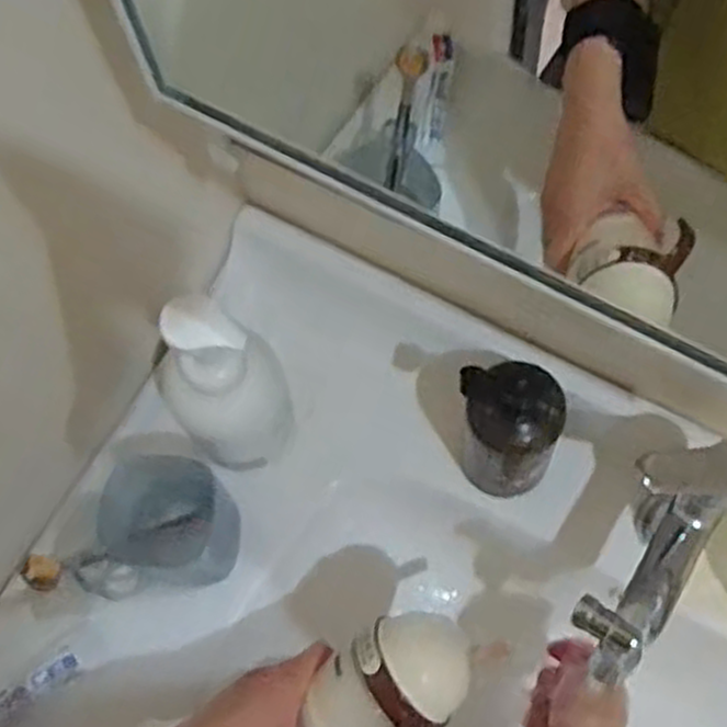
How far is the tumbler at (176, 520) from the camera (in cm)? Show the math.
Opposite edges: (95, 520), (240, 520)
Physical size: about 10.4 cm
Size in pixels = 240 - 95 = 145 px
Focal length: about 880 px
Distance from the camera = focal length * physical size / size in pixels = 880 * 10.4 / 145 = 63.1 cm
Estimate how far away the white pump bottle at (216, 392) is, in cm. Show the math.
Opposite edges: (166, 303), (275, 458)
Physical size: about 12.8 cm
Size in pixels = sqrt((275 - 166)^2 + (458 - 303)^2) = 189 px
Distance from the camera = focal length * physical size / size in pixels = 880 * 12.8 / 189 = 59.6 cm
